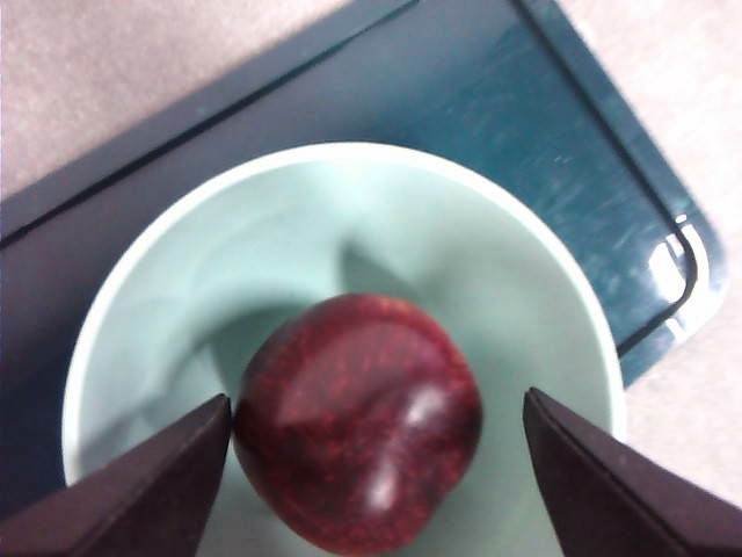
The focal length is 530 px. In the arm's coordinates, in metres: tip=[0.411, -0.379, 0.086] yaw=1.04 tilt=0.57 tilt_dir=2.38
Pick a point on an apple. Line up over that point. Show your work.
Apple: at (359, 414)
Where the gripper would land: (384, 405)
Error right in the image ≈ -0.007 m
Error up in the image ≈ -0.002 m
Image right, in the arm's axes = (cos(yaw), sin(yaw)) = (cos(1.04), sin(1.04)) = (0.506, 0.862)
Image up, in the arm's axes = (-sin(yaw), cos(yaw)) = (-0.862, 0.506)
Move = error right * image right + error up * image up = -0.007 * (0.506, 0.862) + (-0.002) * (-0.862, 0.506) = (-0.002, -0.007) m
Target = tip + move = (0.411, -0.379) + (-0.002, -0.007) = (0.409, -0.386) m
Length of the move = sqrt((-0.002)^2 + (-0.007)^2) = 0.007 m
Lined up before the move (within 0.02 m)? 0.007 < 0.02, so yes
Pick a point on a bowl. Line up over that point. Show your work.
Bowl: at (305, 225)
Where the gripper would land: (384, 405)
Error right in the image ≈ -0.019 m
Error up in the image ≈ 0.049 m
Image right, in the arm's axes = (cos(yaw), sin(yaw)) = (cos(1.04), sin(1.04)) = (0.506, 0.862)
Image up, in the arm's axes = (-sin(yaw), cos(yaw)) = (-0.862, 0.506)
Move = error right * image right + error up * image up = -0.019 * (0.506, 0.862) + 0.049 * (-0.862, 0.506) = (-0.052, 0.008) m
Target = tip + move = (0.411, -0.379) + (-0.052, 0.008) = (0.359, -0.371) m
Length of the move = sqrt((-0.052)^2 + 0.008^2) = 0.053 m
Lined up before the move (within 0.02 m)? 0.053 >= 0.02, so no
